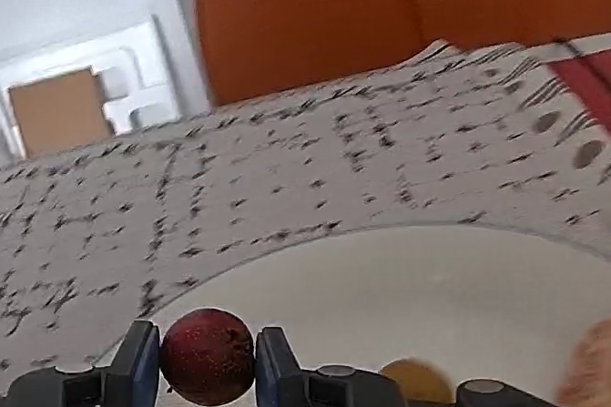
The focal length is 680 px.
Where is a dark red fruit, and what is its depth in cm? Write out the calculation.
Position in the image: (209, 346)
Endpoints: (206, 309), (206, 406)
Span in the image = 406 - 309 = 97 px
True span ~ 1.9 cm
Depth = focal length * true span / span in the image = 680 * 1.9 / 97 = 13.3 cm
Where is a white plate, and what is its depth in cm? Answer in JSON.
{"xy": [477, 300], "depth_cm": 22.2}
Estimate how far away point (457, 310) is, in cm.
22.5
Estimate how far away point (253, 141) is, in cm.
43.3
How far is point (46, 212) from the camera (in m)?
0.424
